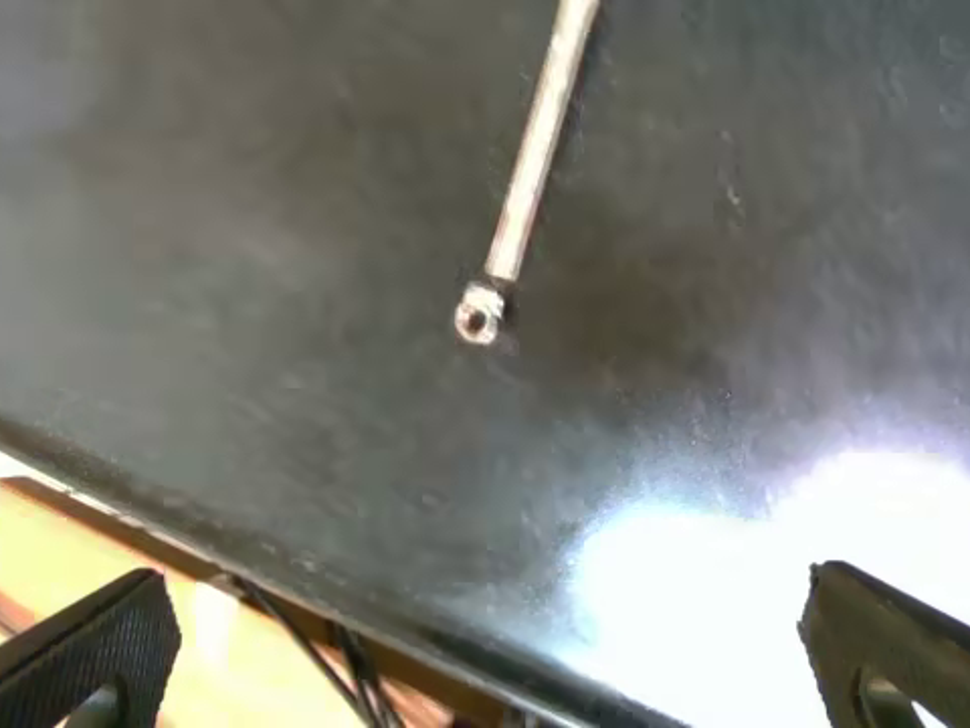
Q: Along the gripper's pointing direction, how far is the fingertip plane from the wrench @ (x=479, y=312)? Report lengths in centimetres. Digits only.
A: 21.8
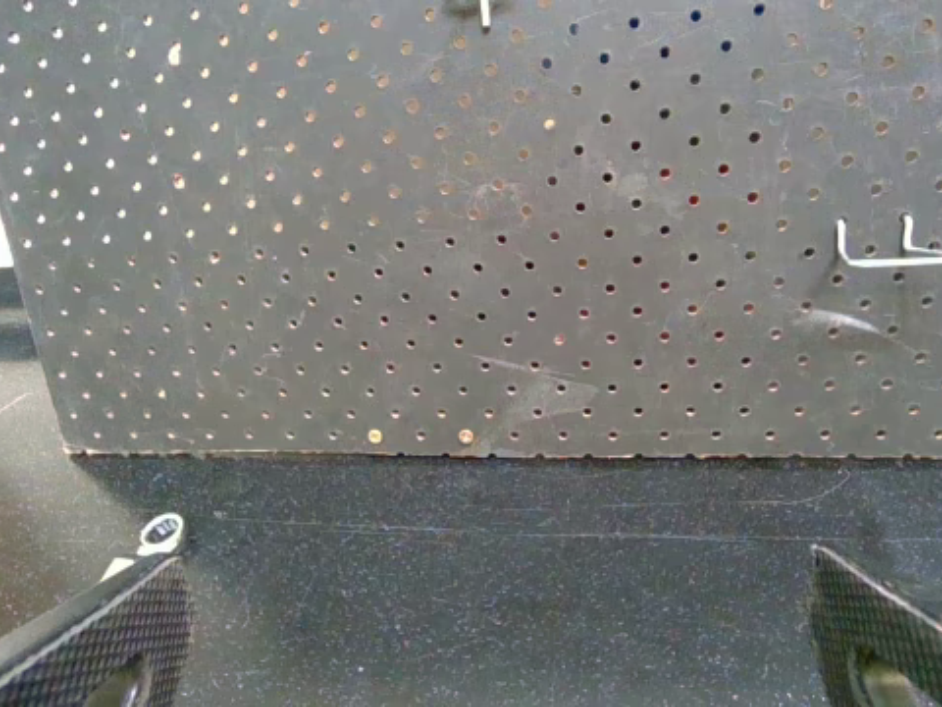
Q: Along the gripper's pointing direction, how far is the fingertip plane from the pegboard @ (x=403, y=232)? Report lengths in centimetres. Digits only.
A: 23.7
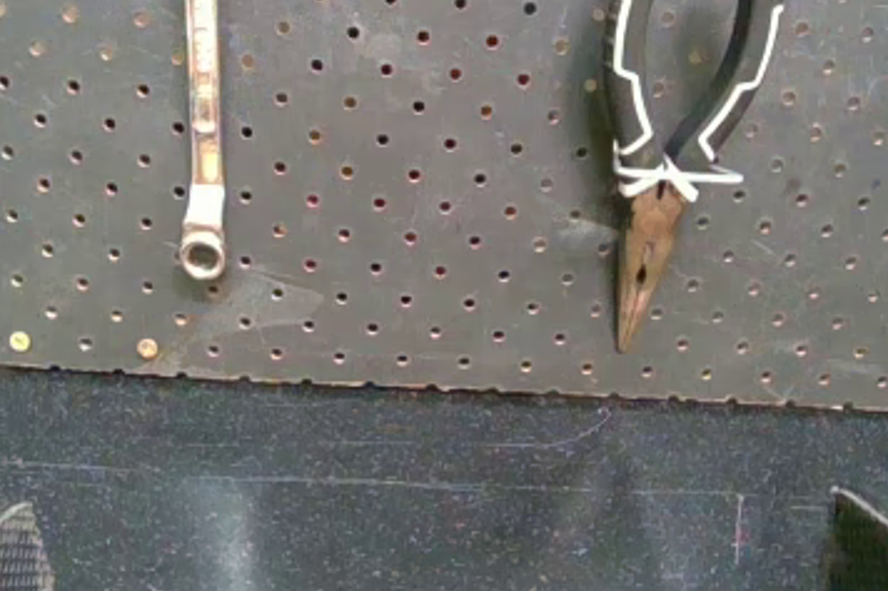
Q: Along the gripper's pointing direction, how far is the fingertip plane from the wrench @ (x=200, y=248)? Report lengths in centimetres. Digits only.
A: 20.8
